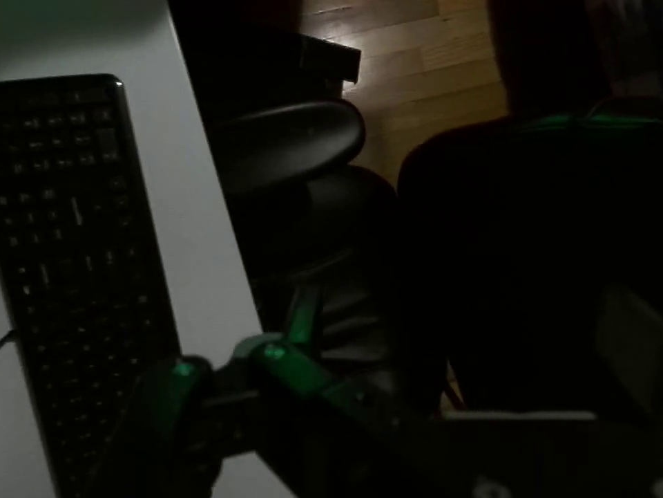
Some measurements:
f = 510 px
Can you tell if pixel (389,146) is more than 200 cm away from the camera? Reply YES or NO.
NO
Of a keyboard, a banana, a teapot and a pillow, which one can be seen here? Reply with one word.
Keyboard
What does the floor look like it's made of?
The floor looks like it's made of wood.
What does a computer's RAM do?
RAM temporarily holds the data and programs a computer is currently using.
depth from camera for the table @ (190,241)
53.3 cm
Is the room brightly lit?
No, it's quite dark.
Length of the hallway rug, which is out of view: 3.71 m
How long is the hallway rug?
The hallway rug is 3.71 m long.
